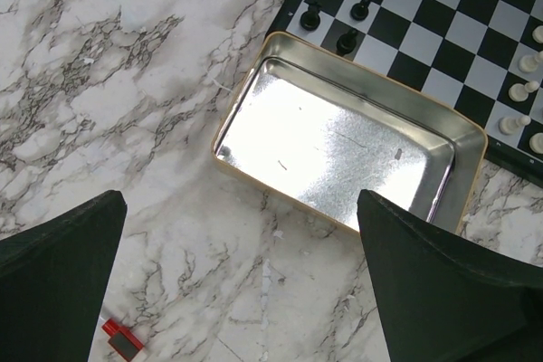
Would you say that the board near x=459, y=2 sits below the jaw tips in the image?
no
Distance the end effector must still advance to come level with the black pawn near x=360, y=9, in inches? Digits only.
9.3
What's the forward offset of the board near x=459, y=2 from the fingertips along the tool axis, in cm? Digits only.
25.2
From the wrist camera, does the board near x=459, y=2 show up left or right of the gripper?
right
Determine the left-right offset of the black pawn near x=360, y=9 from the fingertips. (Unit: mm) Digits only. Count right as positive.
99
